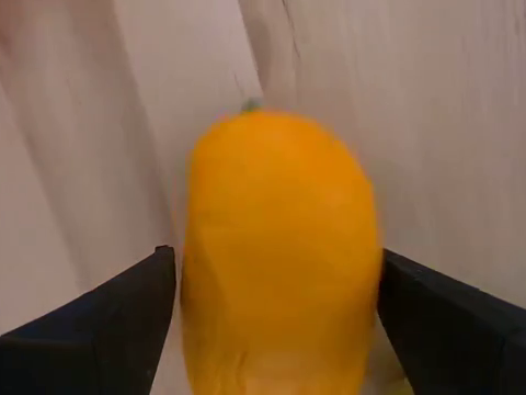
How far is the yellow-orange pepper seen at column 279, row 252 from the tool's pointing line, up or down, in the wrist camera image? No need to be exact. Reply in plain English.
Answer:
Roughly 1 centimeter up.
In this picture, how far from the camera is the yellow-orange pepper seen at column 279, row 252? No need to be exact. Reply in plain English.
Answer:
About 9 centimeters.
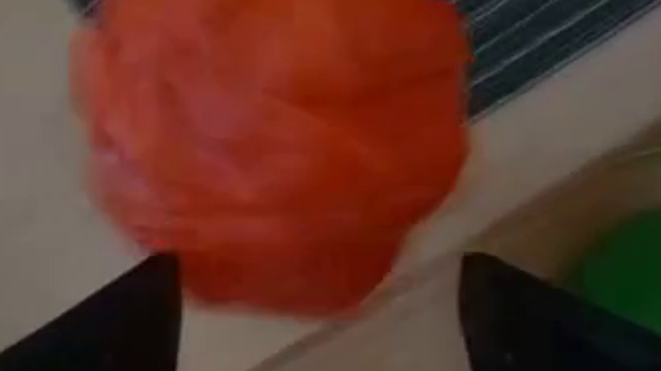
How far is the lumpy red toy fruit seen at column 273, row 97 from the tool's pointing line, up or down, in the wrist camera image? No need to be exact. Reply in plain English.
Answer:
Roughly 3 centimeters up.
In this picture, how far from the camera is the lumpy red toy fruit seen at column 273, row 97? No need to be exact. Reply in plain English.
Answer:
About 10 centimeters.
